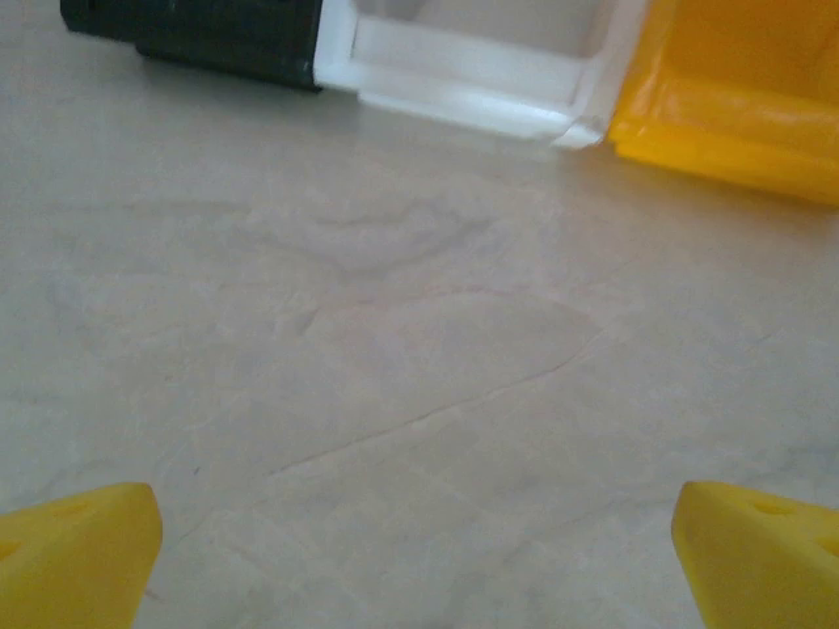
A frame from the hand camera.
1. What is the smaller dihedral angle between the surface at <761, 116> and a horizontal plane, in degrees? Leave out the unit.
58
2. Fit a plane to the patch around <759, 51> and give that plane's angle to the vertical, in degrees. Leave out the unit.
85
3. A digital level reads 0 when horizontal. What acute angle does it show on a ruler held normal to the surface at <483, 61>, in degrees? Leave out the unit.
31
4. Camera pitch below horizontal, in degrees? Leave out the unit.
55
